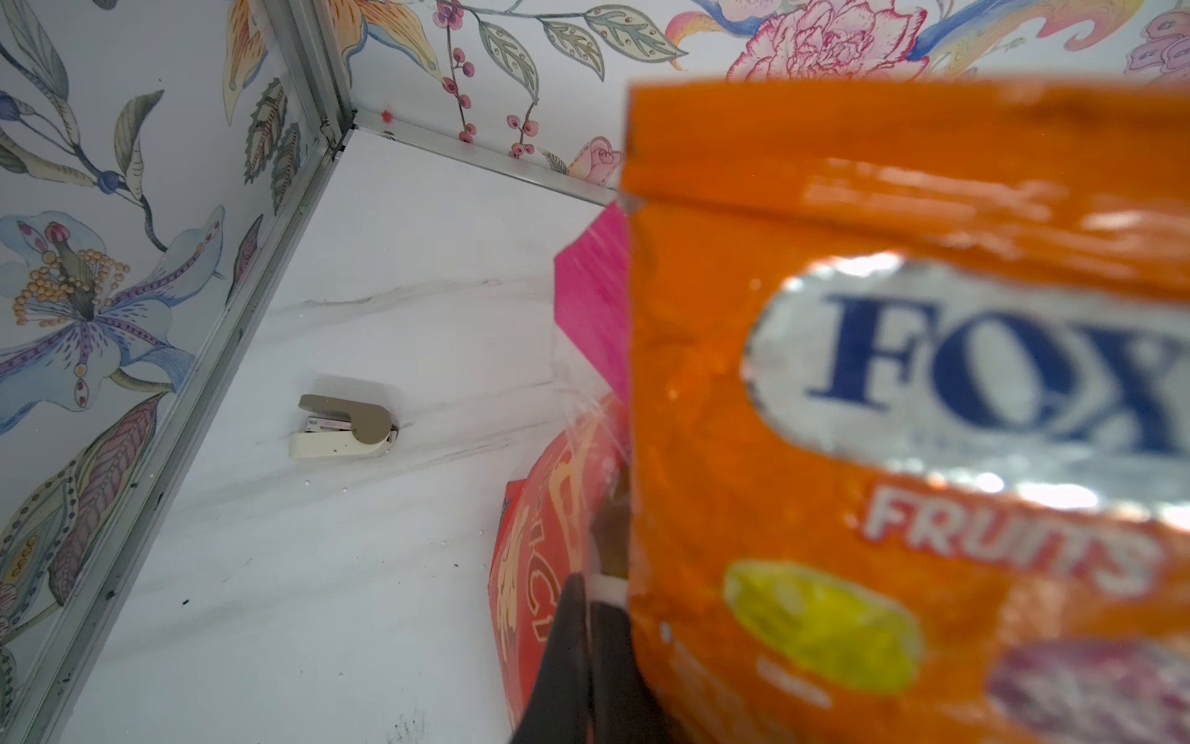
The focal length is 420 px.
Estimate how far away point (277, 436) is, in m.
0.300
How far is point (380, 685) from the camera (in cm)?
26.7
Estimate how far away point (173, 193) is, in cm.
29.2
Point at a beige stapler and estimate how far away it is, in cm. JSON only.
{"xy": [349, 427], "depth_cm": 29.2}
